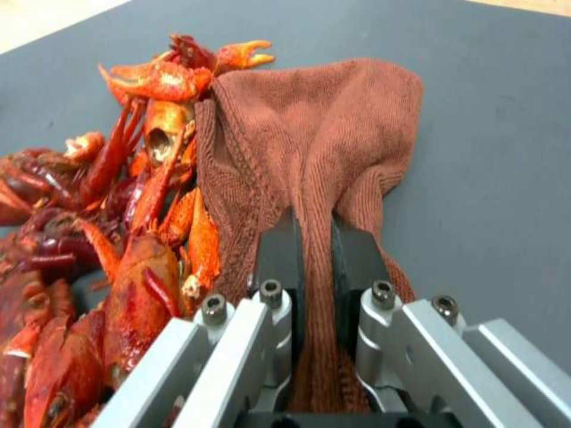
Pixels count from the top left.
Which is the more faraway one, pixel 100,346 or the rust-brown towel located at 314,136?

The rust-brown towel located at 314,136 is the farther one.

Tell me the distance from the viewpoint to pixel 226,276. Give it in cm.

Estimated at 12.6 centimetres.

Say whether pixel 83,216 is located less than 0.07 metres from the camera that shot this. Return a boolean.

false

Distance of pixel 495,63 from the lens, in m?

Its depth is about 0.207 metres.

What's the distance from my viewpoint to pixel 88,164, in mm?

About 172 millimetres.

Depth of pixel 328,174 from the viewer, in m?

Somewhere near 0.133 metres.

